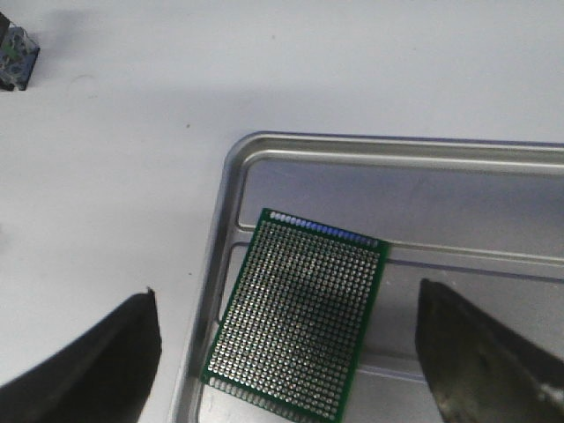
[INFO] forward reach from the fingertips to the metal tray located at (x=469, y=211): 3.1 inches
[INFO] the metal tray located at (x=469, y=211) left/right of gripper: Right
